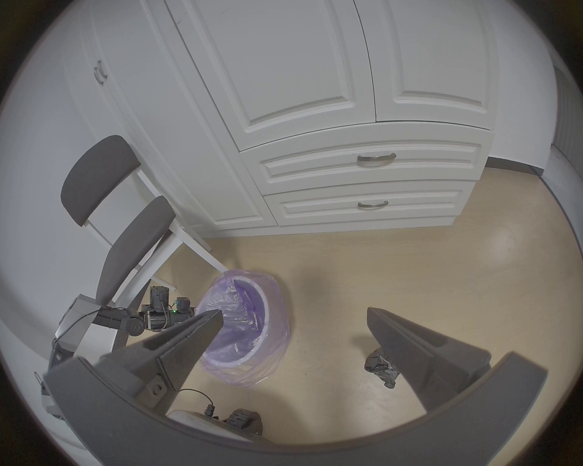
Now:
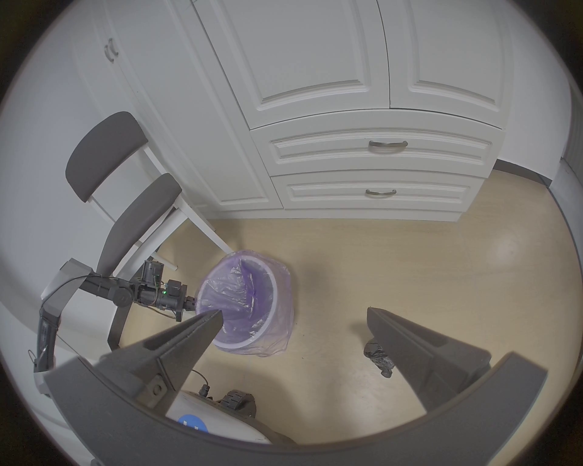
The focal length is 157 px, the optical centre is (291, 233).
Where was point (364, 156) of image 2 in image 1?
[354, 171]
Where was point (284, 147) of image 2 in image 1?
[274, 167]
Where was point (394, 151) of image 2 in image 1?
[383, 164]
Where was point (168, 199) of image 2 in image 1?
[163, 224]
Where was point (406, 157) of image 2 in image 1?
[395, 168]
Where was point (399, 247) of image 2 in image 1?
[395, 256]
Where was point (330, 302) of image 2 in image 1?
[330, 316]
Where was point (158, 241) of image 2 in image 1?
[157, 264]
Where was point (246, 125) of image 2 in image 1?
[235, 147]
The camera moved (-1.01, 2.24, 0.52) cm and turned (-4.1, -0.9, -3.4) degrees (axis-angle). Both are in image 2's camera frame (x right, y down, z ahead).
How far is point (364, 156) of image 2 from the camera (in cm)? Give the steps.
In image 1: (354, 171)
Lens distortion: too large to triangulate
Depth ≈ 41.6 cm
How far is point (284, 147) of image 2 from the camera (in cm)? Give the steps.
In image 1: (274, 167)
Lens distortion: too large to triangulate
Depth ≈ 45.9 cm
